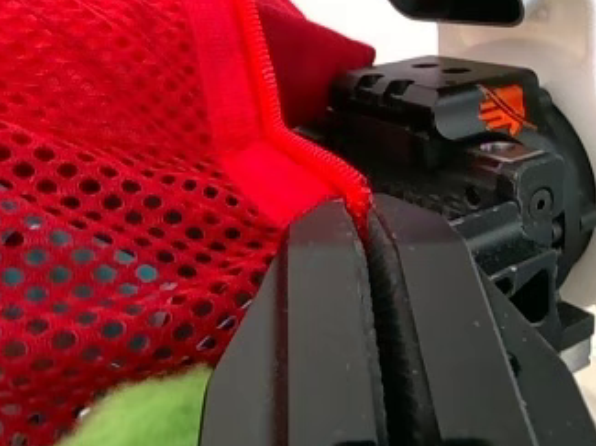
Input: Calculate the distance from the point at [277, 215] to the point at [406, 362]. Report lengths in cm. Answer in a sentence.
Output: I get 5.4 centimetres.
Input: Between the point at [406, 362] and the point at [303, 52], what's closest to the camera? Answer in a sentence.
Output: It's the point at [406, 362].
Input: please estimate depth for the point at [224, 270]
Report lengths in cm. Tell me briefly.
Output: Looks like 11.6 centimetres.
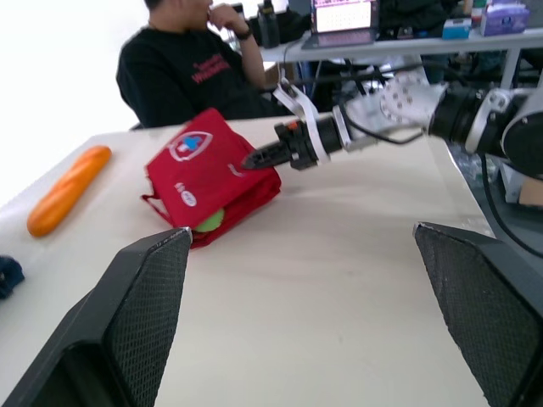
Input: Calculate the distance from the point at [497, 364] to the point at [243, 241]. Report lengths in cm. Answer in a sentence.
Output: I get 35.4 centimetres.
Input: Between the point at [128, 75] and the point at [386, 87], what's closest to the camera? Answer in a sentence.
Output: It's the point at [386, 87].
Input: please estimate depth for the point at [243, 241]
Report lengths in cm. Tell me briefly.
Output: Looks like 41.1 centimetres.
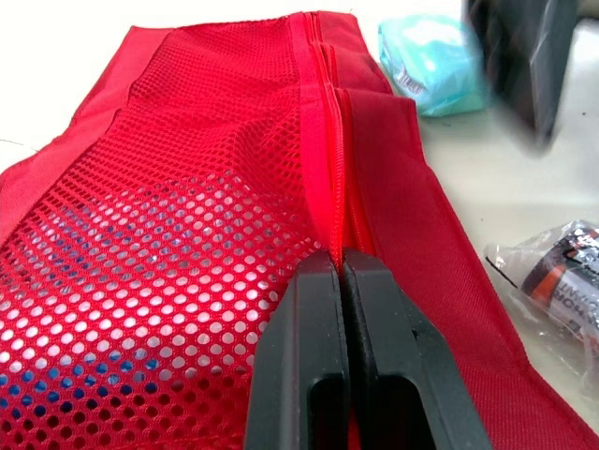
Input: Calculate the distance from the point at [405, 260] to the point at [164, 101]. Report lengths in cm. Answer in a sentence.
Output: I get 13.6 centimetres.
Input: Between the point at [135, 134] and the point at [471, 304], what's closest to the camera? Answer in a sentence.
Output: It's the point at [471, 304].
Input: please estimate depth for the point at [164, 101]
Report lengths in cm. Tell me briefly.
Output: Looks like 17.6 centimetres.
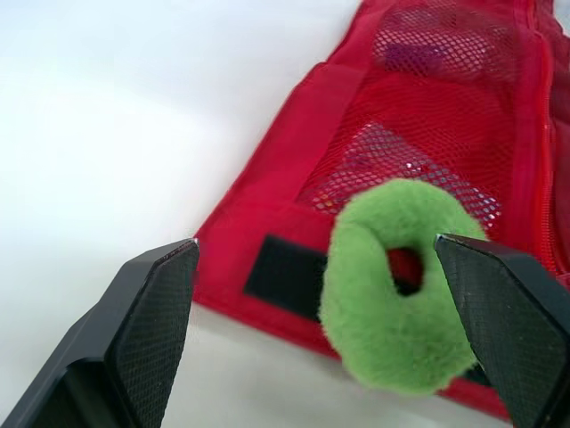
Input: Calculate the distance from the point at [313, 78] to the point at [245, 208]. Report lengths in cm. Answer in a sentence.
Output: I get 10.2 centimetres.
Input: Between the point at [144, 253] and the point at [313, 78], what's closest to the camera? Answer in a sentence.
Output: It's the point at [144, 253].
Input: please estimate depth for the point at [441, 171]
Report lengths in cm. Tell me briefly.
Output: Looks like 16.2 centimetres.
